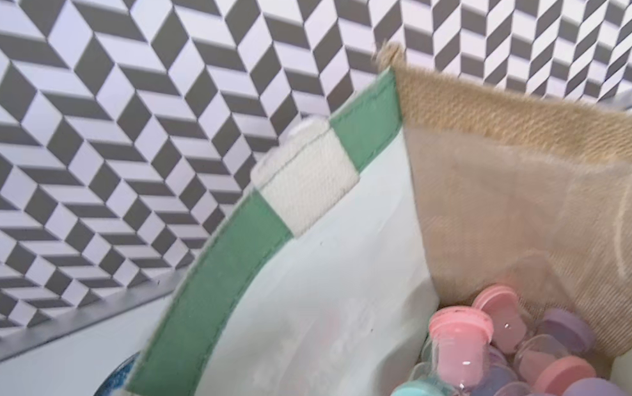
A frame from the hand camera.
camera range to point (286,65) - 34.6 cm
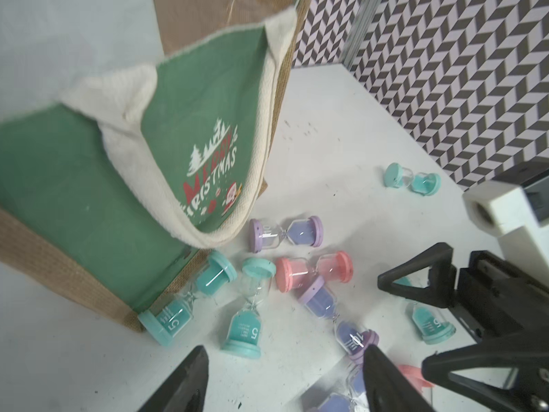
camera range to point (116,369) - 22.9 cm
